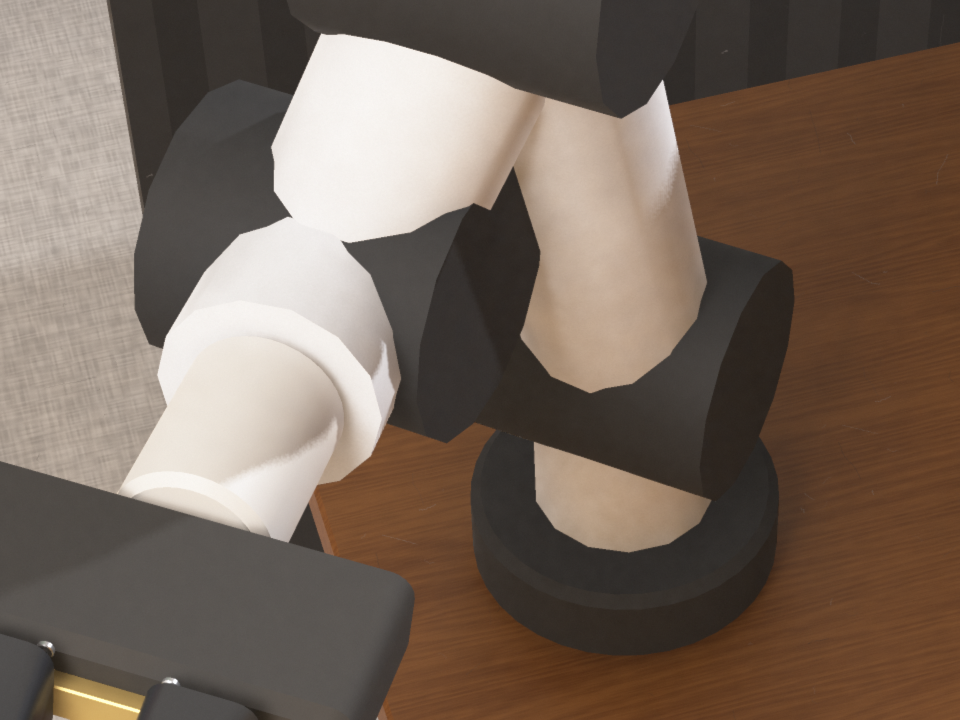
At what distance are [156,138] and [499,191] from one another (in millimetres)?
765

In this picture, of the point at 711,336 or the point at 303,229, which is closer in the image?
the point at 303,229

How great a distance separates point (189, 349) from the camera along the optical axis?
84.2cm

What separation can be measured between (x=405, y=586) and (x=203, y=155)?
6.68 inches

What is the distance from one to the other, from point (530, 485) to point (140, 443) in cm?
102.8

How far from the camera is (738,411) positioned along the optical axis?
1027 millimetres

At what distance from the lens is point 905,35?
1.701m

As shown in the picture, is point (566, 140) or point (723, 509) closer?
point (566, 140)

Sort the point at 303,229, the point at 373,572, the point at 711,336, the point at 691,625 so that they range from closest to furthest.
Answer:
the point at 373,572, the point at 303,229, the point at 711,336, the point at 691,625

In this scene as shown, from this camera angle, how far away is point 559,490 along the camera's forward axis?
106.6 centimetres

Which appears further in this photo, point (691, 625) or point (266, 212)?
point (691, 625)

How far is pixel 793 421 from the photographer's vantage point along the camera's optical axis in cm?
116.4

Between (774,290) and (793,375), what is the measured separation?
16.2 centimetres

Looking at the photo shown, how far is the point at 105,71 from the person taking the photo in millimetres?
2381

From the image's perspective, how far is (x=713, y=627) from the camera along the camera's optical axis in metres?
1.082

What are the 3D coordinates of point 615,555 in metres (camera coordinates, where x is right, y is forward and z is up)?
(0.050, 1.073, -0.072)

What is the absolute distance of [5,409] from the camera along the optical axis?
2.121 m

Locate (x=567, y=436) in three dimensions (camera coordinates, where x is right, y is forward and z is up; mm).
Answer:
(31, 1024, -27)

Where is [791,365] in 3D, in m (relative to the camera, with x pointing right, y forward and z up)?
(0.127, 1.185, -0.002)

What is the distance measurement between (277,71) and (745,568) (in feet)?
1.981

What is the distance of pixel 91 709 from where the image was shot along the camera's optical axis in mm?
743

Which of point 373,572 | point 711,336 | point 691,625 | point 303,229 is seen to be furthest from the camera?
point 691,625

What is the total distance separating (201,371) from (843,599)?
0.363 m
